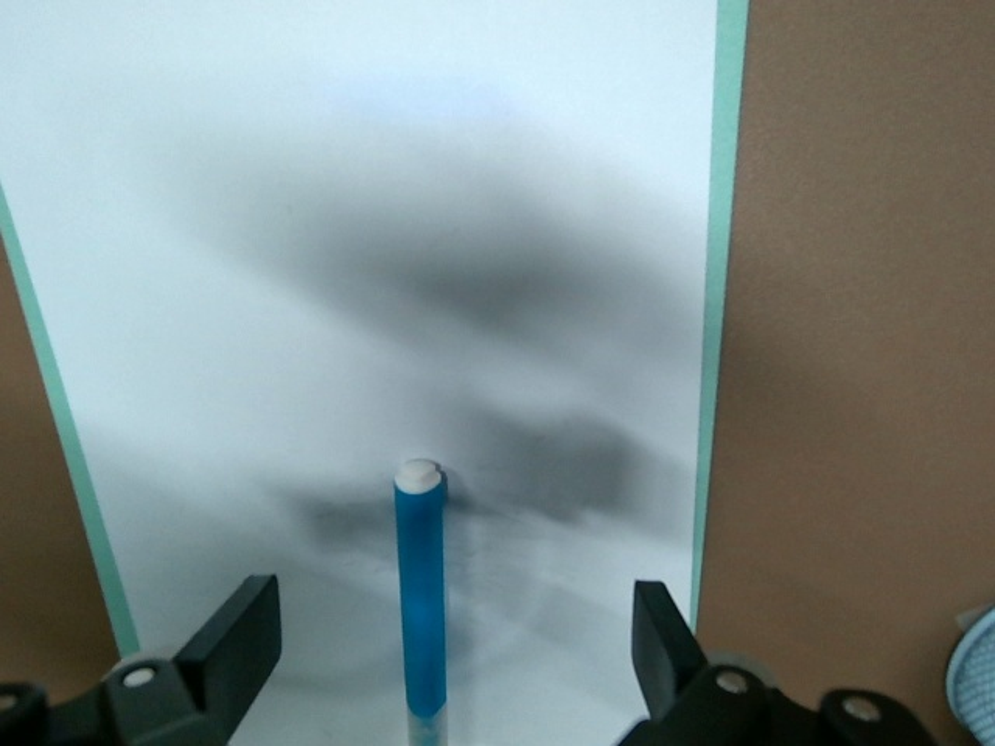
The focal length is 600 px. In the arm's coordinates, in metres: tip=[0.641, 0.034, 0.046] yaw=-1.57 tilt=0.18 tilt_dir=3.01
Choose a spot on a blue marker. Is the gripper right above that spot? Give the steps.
Blue marker: pixel (420, 482)
Going straight down, the gripper lands at: (472, 506)
Error right in the picture ≈ -0.016 m
Error up in the picture ≈ 0.014 m
Picture right, in the arm's axes = (cos(yaw), sin(yaw)) = (cos(-1.57), sin(-1.57)) = (0.001, -1.000)
Picture up, in the arm's axes = (-sin(yaw), cos(yaw)) = (1.000, 0.001)
Move = error right * picture right + error up * picture up = -0.016 * (0.001, -1.000) + 0.014 * (1.000, 0.001) = (0.014, 0.016) m
Target = tip + move = (0.641, 0.034) + (0.014, 0.016) = (0.655, 0.050) m
Distance to move = sqrt(0.014^2 + 0.016^2) = 0.021 m
Lined up (within 0.02 m)? 0.021 >= 0.02, so no
